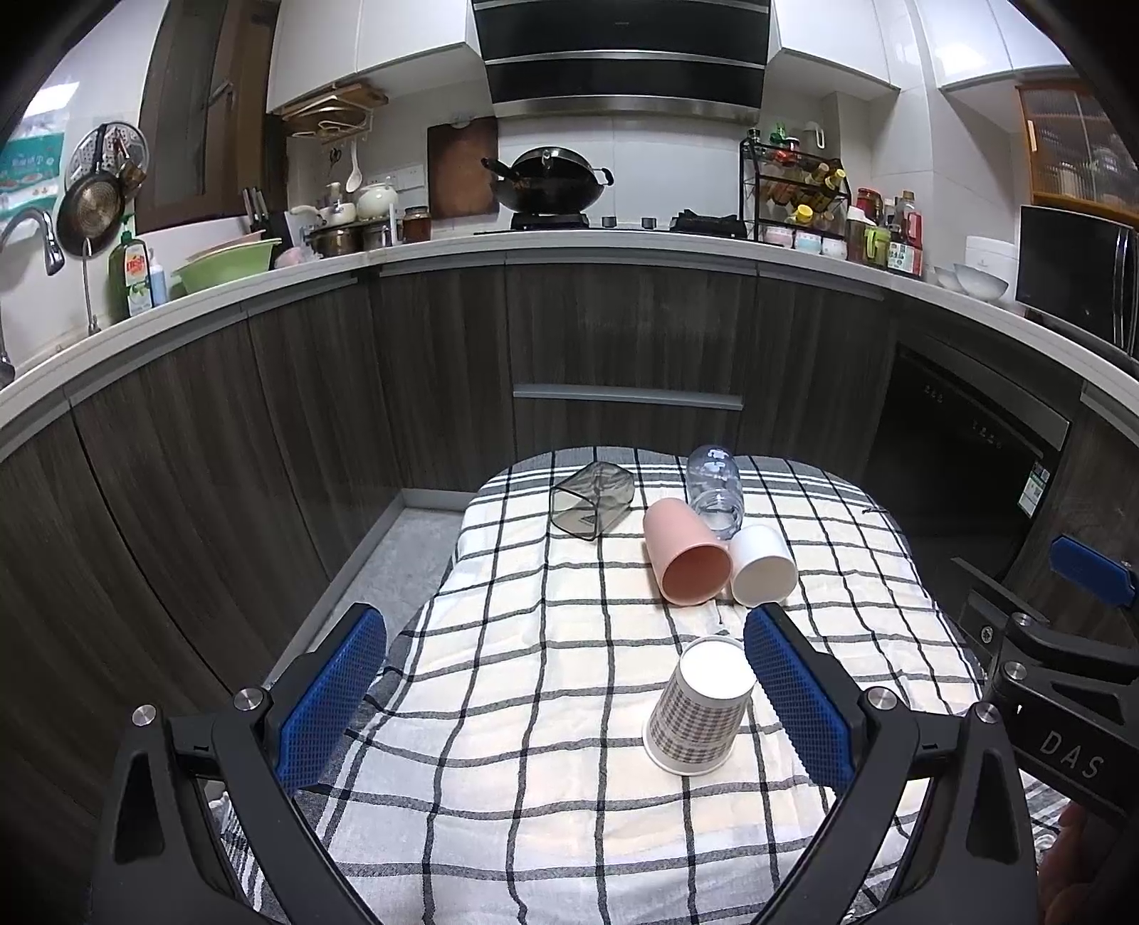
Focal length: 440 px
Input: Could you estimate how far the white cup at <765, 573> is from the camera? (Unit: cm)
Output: 38.3 centimetres
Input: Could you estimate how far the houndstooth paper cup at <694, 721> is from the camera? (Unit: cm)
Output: 23.8 centimetres
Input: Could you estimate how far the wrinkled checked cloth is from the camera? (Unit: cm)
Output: 25.3 centimetres
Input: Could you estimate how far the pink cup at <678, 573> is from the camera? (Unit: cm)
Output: 42.4 centimetres
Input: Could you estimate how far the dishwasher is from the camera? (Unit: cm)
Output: 71.1 centimetres
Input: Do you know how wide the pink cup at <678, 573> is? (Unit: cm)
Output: 6.5 centimetres
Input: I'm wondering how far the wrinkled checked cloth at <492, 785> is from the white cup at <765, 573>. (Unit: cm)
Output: 30.3 centimetres
